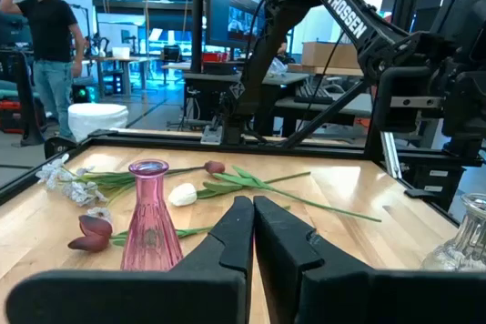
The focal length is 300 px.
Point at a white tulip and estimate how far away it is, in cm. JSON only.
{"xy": [182, 197], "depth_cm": 47.6}
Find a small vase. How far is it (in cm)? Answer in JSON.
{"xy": [475, 251], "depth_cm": 24.5}
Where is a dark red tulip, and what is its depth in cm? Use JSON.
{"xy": [213, 166], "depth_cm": 59.6}
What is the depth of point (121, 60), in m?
4.93
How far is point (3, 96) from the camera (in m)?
4.05
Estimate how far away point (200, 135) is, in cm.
84.3
